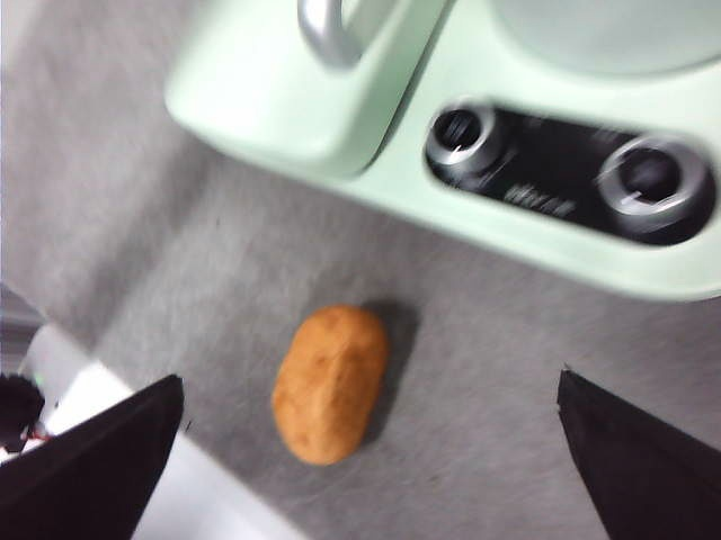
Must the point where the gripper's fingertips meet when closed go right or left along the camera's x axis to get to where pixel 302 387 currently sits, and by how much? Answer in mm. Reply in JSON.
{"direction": "left", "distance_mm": 37}

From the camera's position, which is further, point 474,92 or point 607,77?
point 474,92

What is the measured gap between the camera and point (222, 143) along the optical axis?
332mm

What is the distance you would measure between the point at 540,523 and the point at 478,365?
3.23 inches

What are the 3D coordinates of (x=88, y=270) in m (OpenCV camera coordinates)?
(-0.262, 0.002, 0.476)

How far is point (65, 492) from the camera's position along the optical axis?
83 mm

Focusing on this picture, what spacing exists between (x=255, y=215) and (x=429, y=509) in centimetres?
24.0

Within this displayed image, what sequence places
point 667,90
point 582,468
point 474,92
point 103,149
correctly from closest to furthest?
point 582,468 → point 667,90 → point 474,92 → point 103,149

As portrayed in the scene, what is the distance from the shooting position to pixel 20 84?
637mm

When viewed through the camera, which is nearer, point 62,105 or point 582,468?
point 582,468

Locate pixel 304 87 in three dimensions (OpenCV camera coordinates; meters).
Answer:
(-0.035, -0.099, 0.276)

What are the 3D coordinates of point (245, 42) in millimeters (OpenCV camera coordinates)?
(-76, -138, 310)

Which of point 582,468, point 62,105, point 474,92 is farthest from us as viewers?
point 62,105

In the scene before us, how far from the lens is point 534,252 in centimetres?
23.1

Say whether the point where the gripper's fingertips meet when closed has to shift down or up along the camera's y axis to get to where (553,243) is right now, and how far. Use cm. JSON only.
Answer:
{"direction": "up", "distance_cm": 4.1}

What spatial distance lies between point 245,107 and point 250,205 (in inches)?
4.39

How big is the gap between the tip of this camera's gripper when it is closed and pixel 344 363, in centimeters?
15.2

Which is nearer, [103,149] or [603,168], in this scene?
[603,168]

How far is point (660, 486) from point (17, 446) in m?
0.516

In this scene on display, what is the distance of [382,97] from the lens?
0.877 ft

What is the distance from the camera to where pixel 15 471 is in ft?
0.260

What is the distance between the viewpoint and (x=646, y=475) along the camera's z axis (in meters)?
0.089

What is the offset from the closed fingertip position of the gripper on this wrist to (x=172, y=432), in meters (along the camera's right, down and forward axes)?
(-0.047, 0.009, -0.004)

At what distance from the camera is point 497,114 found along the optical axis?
24.5 cm

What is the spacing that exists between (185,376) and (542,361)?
0.262 metres

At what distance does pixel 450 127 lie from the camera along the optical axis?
0.242 meters

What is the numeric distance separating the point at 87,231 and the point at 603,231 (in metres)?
0.463
